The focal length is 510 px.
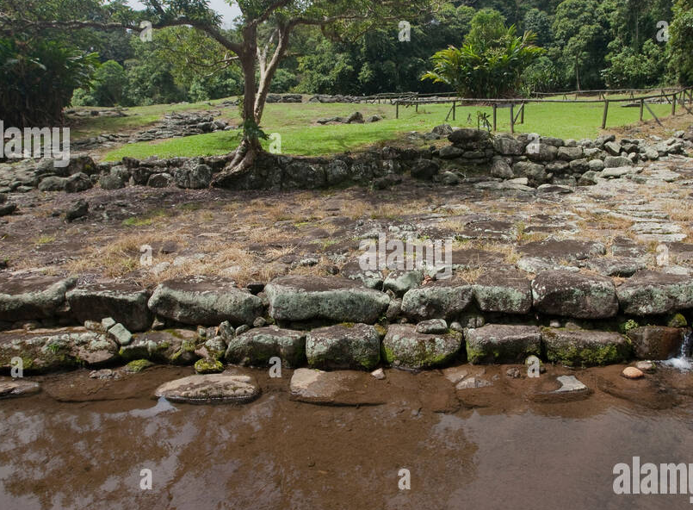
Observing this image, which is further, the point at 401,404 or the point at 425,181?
the point at 425,181

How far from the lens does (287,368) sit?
17.2 ft

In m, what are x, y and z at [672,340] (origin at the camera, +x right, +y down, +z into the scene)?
(3.20, 0.84, 4.65)

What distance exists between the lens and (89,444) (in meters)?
4.22

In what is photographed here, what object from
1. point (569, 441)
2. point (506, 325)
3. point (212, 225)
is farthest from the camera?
point (212, 225)

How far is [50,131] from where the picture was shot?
68.3ft

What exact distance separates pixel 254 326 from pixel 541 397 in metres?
3.06

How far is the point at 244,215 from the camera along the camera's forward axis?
32.2ft

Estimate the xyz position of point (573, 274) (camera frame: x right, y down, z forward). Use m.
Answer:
(2.49, 0.21, 5.35)

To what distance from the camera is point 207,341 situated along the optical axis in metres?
5.61

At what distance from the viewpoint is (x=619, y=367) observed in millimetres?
4588

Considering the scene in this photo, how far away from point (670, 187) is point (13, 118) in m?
21.1

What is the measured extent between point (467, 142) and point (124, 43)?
52663 mm

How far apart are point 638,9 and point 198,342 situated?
138ft

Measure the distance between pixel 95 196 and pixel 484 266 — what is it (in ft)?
30.8

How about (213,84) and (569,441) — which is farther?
(213,84)

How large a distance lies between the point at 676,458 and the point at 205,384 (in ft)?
12.9

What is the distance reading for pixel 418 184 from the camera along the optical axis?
11.6m

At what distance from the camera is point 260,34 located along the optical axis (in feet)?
54.1

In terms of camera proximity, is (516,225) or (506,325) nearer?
(506,325)

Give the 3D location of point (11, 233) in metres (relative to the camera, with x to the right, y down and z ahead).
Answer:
(-5.69, -0.31, 9.66)

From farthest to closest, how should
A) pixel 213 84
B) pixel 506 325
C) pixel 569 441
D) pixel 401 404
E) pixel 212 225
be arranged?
pixel 213 84 > pixel 212 225 > pixel 506 325 > pixel 401 404 > pixel 569 441

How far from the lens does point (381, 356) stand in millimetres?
5124
